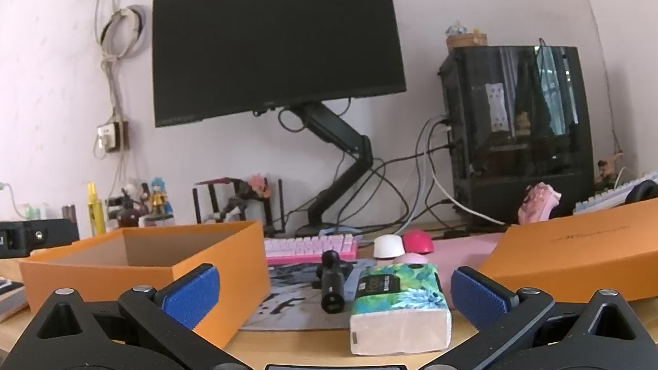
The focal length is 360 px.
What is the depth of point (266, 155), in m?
1.00
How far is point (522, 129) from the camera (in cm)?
75.9
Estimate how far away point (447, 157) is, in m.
0.94
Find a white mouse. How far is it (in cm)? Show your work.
Position in the image: (388, 246)
Edges: (373, 246), (403, 246)
Size in the image = 403 − 373 = 30 px
Actual size ≈ 5.6 cm
Distance from the camera = focal length × actual size / size in the image = 360 × 5.6 / 30 = 67.2 cm
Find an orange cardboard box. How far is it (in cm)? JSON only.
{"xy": [617, 249], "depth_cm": 28.9}
